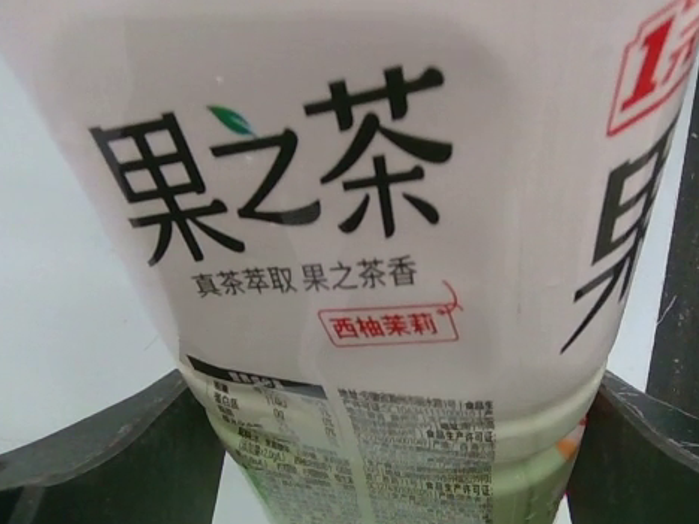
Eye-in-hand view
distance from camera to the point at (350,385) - 8.5 cm
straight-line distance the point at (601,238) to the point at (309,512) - 8.9 cm
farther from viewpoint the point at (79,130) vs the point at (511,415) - The point at (511,415)
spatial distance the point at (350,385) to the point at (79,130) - 4.8 cm
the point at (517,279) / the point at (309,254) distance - 2.4 cm
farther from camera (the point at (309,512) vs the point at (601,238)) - The point at (309,512)
